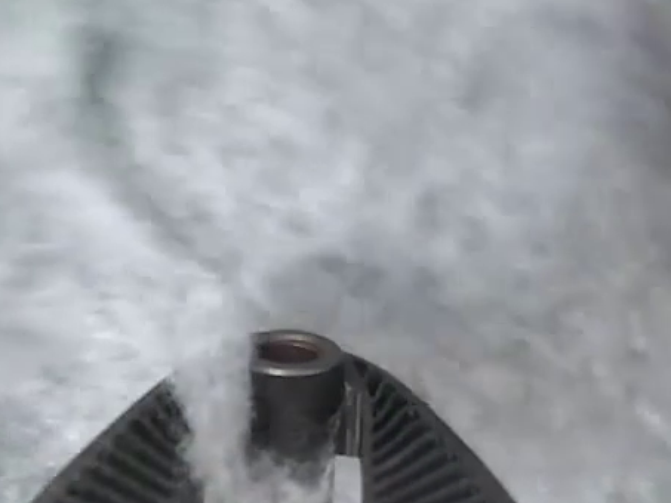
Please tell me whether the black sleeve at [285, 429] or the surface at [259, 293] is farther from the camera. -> The surface at [259, 293]
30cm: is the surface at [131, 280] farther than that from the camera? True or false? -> False
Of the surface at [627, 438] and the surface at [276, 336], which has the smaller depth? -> The surface at [276, 336]
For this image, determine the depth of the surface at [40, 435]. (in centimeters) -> Roughly 13.3cm
